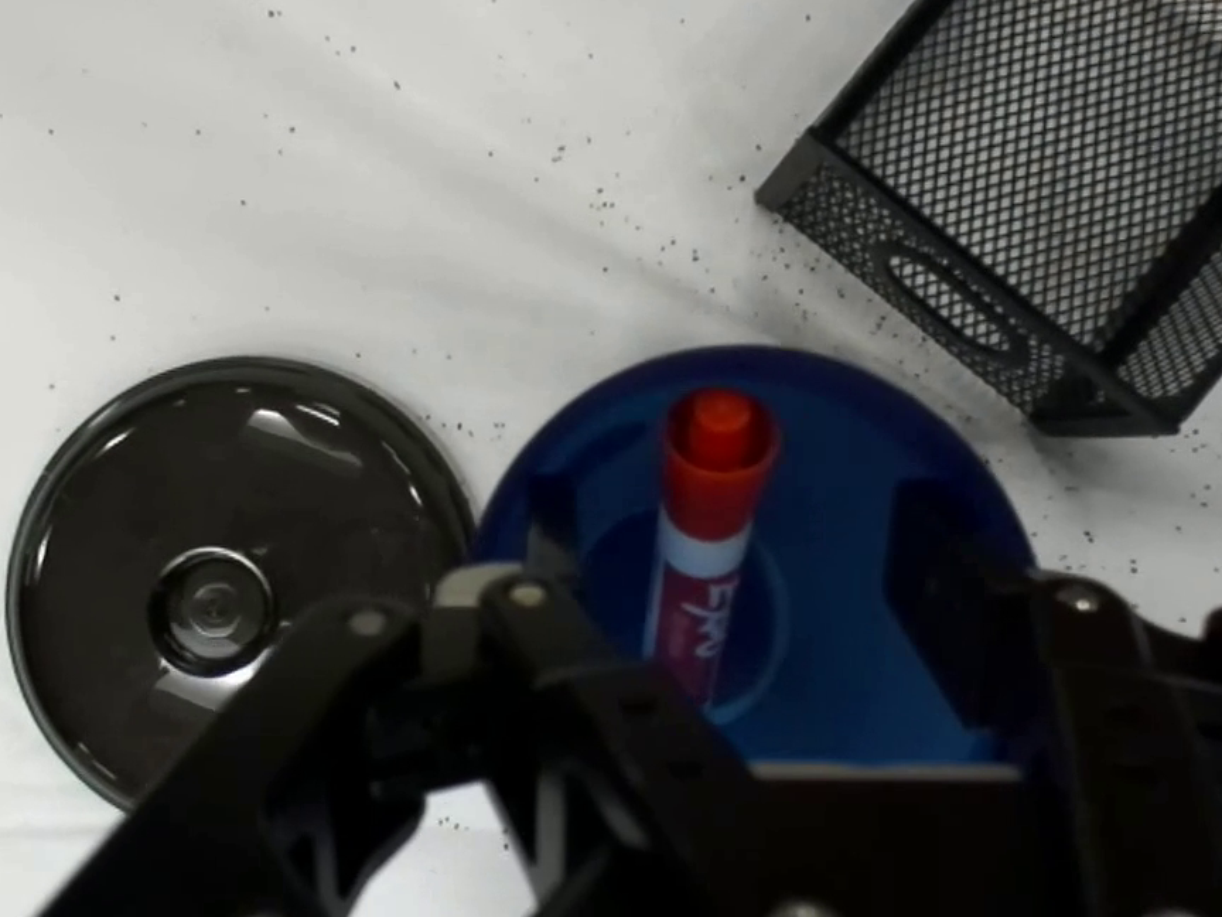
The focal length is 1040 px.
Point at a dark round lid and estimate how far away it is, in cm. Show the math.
Pixel: (249, 494)
Endpoints: (17, 675), (398, 412)
Span in the image = √((398 - 17)² + (675 - 412)²) = 463 px
Physical span ≈ 11.5 cm
Depth = focal length × physical span / span in the image = 1040 × 11.5 / 463 = 25.8 cm
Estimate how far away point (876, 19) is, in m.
0.271
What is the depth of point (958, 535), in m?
0.145
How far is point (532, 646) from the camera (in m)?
0.114
